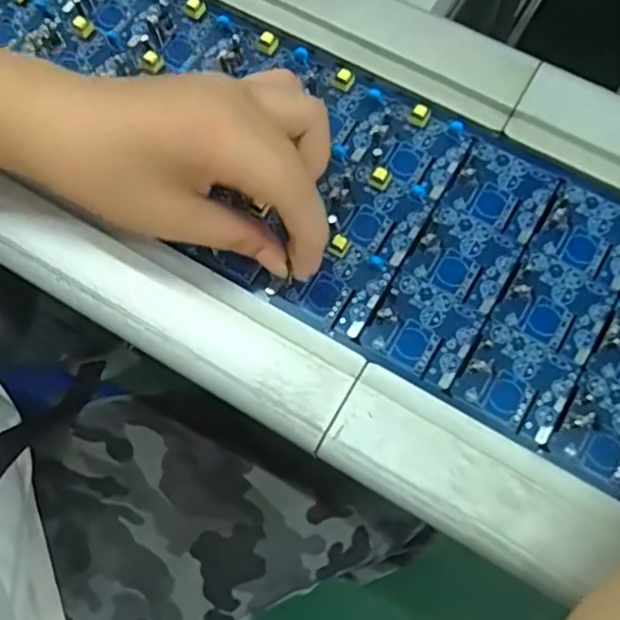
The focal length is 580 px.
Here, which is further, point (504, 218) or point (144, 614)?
point (144, 614)

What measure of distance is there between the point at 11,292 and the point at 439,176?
433 mm

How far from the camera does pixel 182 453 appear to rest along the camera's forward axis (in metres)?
0.43

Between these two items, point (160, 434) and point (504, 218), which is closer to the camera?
point (504, 218)

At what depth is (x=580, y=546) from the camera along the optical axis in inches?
9.65

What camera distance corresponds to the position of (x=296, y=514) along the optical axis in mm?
405

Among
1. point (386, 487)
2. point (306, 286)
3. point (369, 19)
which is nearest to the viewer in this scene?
point (386, 487)

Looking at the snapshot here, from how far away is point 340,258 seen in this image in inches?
11.70

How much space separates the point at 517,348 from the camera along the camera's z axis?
280mm

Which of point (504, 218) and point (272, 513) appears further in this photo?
point (272, 513)

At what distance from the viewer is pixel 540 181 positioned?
0.993 ft

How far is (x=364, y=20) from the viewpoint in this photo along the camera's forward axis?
326 mm

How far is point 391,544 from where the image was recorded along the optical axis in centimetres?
42.6

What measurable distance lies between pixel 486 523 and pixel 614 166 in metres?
0.19

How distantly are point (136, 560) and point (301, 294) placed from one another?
238 mm

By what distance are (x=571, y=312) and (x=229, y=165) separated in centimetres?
18.0

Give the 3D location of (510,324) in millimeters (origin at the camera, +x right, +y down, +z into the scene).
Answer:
(98, 7, 284)

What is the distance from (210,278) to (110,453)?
0.668 feet

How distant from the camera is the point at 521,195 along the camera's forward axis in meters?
0.30

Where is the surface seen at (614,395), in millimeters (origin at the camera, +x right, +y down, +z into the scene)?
(142, 40, 272)

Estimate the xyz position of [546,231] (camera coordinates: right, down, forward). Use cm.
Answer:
(12.0, -4.0, 29.6)

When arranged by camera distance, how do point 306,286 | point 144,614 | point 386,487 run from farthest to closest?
point 144,614, point 306,286, point 386,487

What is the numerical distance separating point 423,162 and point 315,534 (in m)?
0.26
